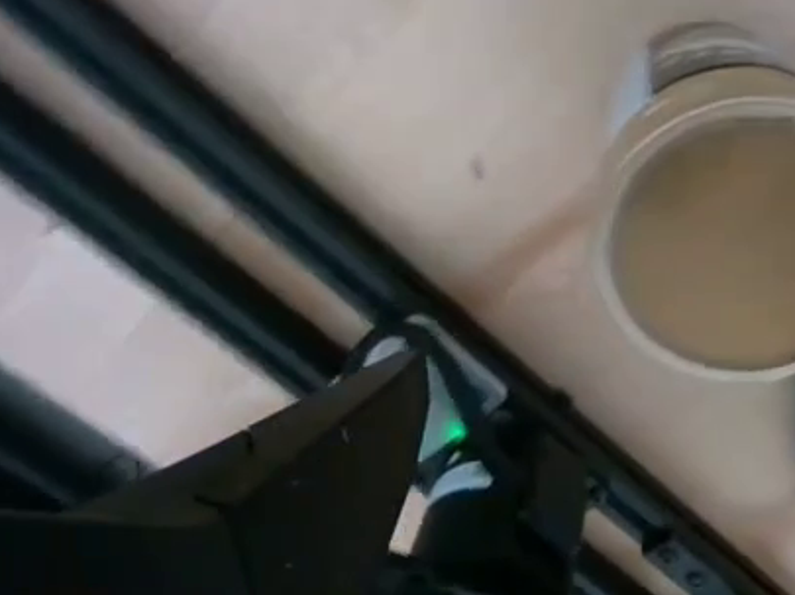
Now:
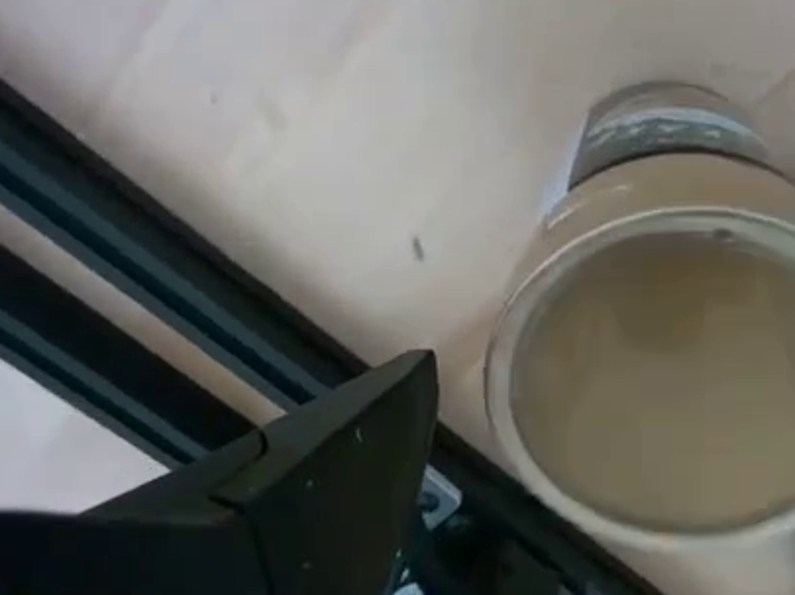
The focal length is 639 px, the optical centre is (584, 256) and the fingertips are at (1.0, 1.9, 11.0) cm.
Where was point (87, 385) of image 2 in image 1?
[181, 285]
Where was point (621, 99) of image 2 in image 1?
[677, 33]
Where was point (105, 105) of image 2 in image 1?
[203, 25]
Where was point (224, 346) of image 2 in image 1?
[310, 249]
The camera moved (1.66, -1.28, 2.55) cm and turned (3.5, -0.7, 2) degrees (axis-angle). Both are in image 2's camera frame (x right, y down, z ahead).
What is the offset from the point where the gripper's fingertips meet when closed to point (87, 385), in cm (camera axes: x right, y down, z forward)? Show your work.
In image 1: (181, 285)
Lens distortion: small
With the camera's turn undone = (181, 285) rotated by (-3.5, 0.7, -2) degrees = (192, 338)
Parallax in x = 192 - 87 = 105 px
Pixels from centre = 192 - 584 = -392 px
Depth = (focal length · move right - pixels from centre · move ahead) / parallax = (639 · 1.66 - (-392) · 2.55) / 105 = (1060.74 - (-999.6)) / 105 = 2060.34 / 105 = 19.6 cm
Right of the camera ≈ -15.5 cm
Down from the camera ≈ 4.0 cm
Offset = (right, down, depth) - fingertips = (-15.5, 4.0, 19.6) - (1.0, 1.9, 11.0) = (-16.5, 2.1, 8.6) cm
Between the fingers? no
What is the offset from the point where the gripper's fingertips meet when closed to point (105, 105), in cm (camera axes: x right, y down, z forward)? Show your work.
In image 1: (203, 25)
Lens distortion: small
With the camera's turn undone = (203, 25) rotated by (-3.5, 0.7, -2) degrees = (214, 83)
Parallax in x = 214 - 105 = 109 px
Pixels from centre = 214 - 584 = -370 px
Depth = (focal length · move right - pixels from centre · move ahead) / parallax = (639 · 1.66 - (-370) · 2.55) / 109 = (1060.74 - (-943.5)) / 109 = 2004.24 / 109 = 18.4 cm
Right of the camera ≈ -14.0 cm
Down from the camera ≈ -4.4 cm
Offset = (right, down, depth) - fingertips = (-14.0, -4.4, 18.4) - (1.0, 1.9, 11.0) = (-15.0, -6.3, 7.4) cm
Between the fingers? no
